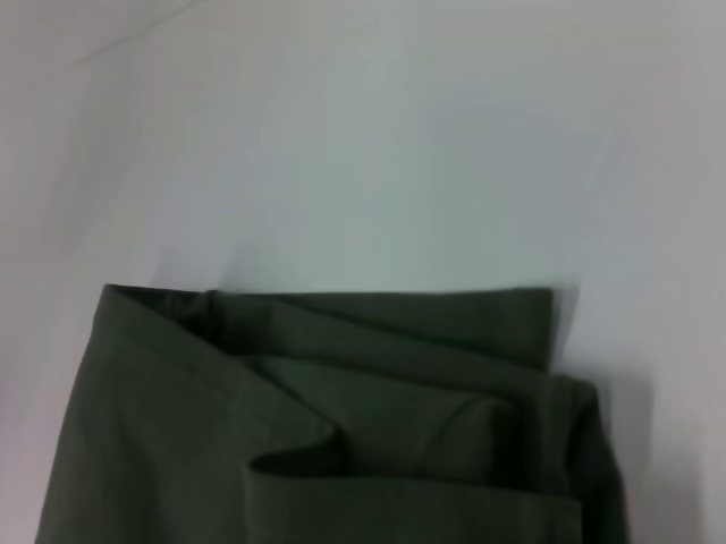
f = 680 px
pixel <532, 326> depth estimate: 24 cm.
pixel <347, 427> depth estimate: 26 cm.
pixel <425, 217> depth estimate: 29 cm.
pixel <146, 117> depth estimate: 46 cm.
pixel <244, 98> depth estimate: 40 cm.
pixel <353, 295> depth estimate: 30 cm.
